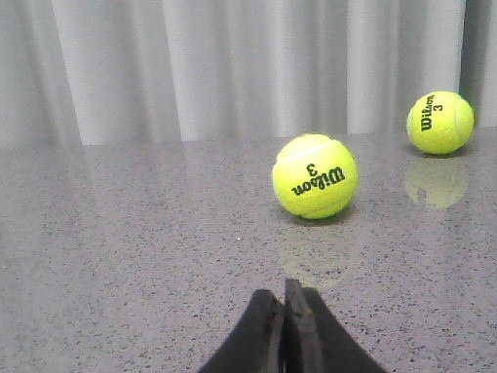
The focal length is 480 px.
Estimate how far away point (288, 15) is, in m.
0.582
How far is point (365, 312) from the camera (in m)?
0.268
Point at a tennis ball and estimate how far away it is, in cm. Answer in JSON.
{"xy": [315, 169], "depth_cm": 35.6}
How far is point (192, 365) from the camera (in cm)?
23.7
